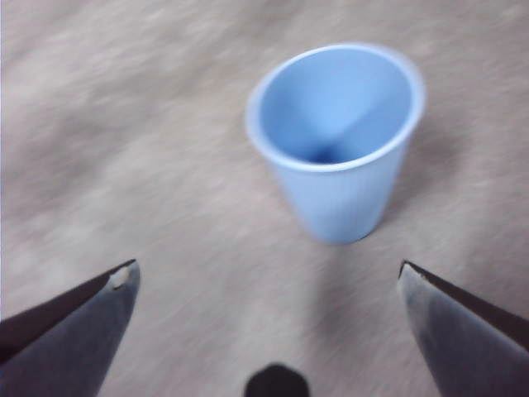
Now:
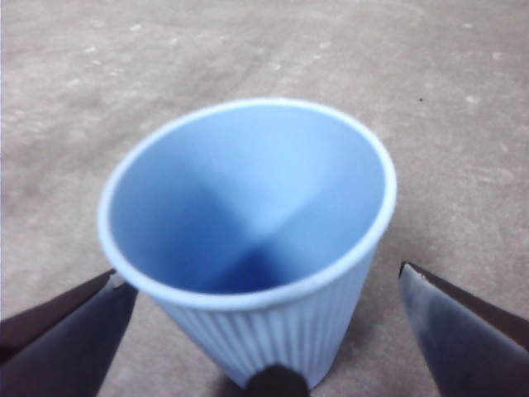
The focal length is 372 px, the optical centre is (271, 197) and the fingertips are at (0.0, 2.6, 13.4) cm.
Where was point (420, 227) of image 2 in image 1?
[447, 130]
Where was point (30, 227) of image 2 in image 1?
[157, 141]
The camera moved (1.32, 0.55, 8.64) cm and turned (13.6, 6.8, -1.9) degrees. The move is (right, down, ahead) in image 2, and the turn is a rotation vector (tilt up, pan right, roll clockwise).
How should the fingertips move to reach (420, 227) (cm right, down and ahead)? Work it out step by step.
Same point in image 1: (447, 130)
Lens distortion: small
With the camera's turn undone = (447, 130) rotated by (-13.6, -6.8, 1.9) degrees = (394, 225)
Parallax in x = 394 - 420 = -26 px
Pixels from centre = 394 - 271 = 123 px
Depth = (focal length * move right - pixels from centre * move ahead) / parallax = (372 * 1.32 - 123 * 8.64) / (-26) = (491.04 - 1062.72) / (-26) = -571.68 / (-26) = 22.0 cm
Right of the camera = (x - centre x) * depth / focal length = (420 - 271) * 22.0 / 372 = 8.8 cm
Down from the camera = (y - centre y) * depth / focal length = (227 - 197) * 22.0 / 372 = 1.8 cm
Offset = (right, down, depth) - fingertips = (8.8, 1.8, 22.0) - (0.0, 2.6, 13.4) = (8.8, -0.8, 8.6) cm
Between the fingers? no
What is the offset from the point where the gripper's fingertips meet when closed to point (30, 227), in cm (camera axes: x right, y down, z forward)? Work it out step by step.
Same point in image 1: (157, 141)
Lens distortion: small
With the camera's turn undone = (157, 141) rotated by (-13.6, -6.8, 1.9) degrees = (108, 225)
Parallax in x = 108 - 30 = 78 px
Pixels from centre = 108 - 271 = -163 px
Depth = (focal length * move right - pixels from centre * move ahead) / parallax = (372 * 1.32 - (-163) * 8.64) / 78 = (491.04 - (-1408.32)) / 78 = 1899.36 / 78 = 24.4 cm
Right of the camera ~ -15.6 cm
Down from the camera ~ 2.0 cm
Offset = (right, down, depth) - fingertips = (-15.6, 2.0, 24.4) - (0.0, 2.6, 13.4) = (-15.6, -0.6, 11.0) cm
Between the fingers? no
